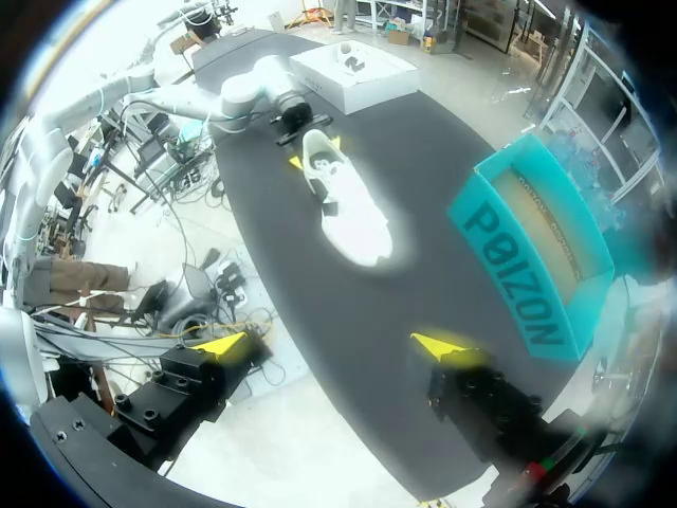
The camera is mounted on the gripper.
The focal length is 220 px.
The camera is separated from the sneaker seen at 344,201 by 0.37 m.
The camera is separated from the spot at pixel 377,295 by 0.41 m.
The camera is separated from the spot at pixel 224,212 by 1.44 m.
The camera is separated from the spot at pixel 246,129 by 0.59 m.
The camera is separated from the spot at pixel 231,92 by 0.40 m.
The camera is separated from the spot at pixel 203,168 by 1.61 m.
